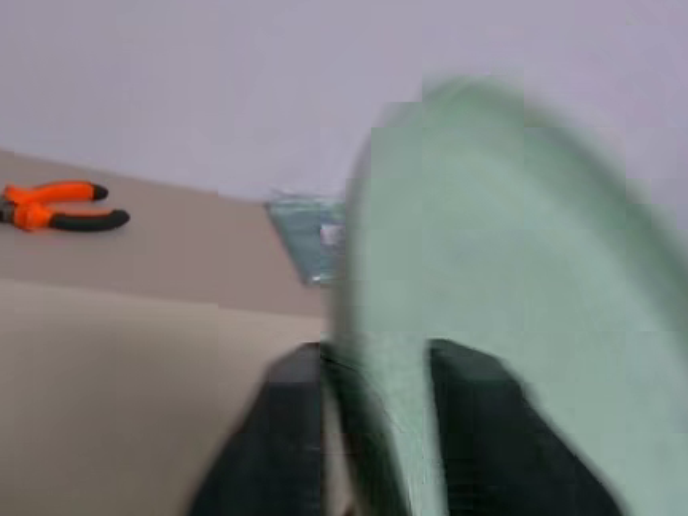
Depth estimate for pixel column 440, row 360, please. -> Depth: 86 mm.
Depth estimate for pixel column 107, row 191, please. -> Depth: 529 mm.
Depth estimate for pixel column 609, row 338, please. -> Depth: 208 mm.
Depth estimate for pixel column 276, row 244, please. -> Depth: 594 mm.
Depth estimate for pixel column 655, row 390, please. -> Depth: 212 mm.
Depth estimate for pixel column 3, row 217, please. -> Depth: 455 mm.
